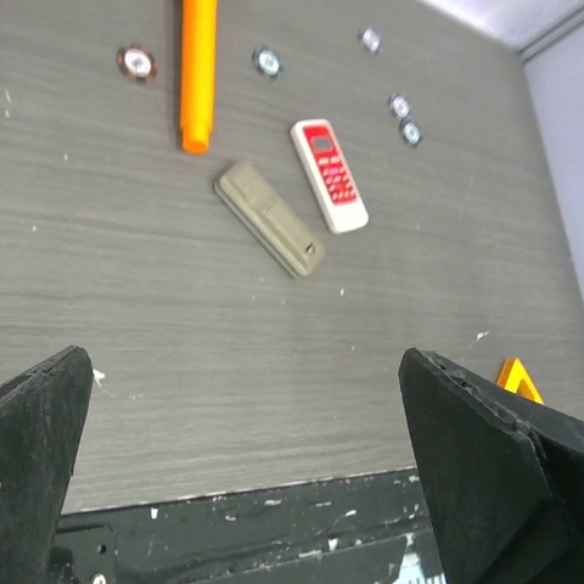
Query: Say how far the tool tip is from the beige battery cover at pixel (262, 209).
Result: about 397 millimetres
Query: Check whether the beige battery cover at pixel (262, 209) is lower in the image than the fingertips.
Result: no
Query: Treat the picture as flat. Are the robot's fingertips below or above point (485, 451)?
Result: above
